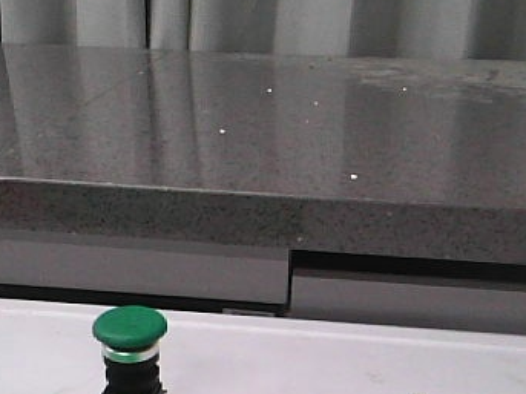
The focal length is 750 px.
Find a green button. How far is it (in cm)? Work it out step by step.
Location: (128, 327)
Endpoints: (92, 328), (166, 328)
Size in the image = 166 - 92 = 74 px
Physical size: about 3.7 cm
Distance = focal length * physical size / size in the image = 750 * 3.7 / 74 = 37.5 cm
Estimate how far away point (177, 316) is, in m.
0.562
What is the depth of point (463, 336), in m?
0.537
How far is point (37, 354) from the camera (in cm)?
51.2
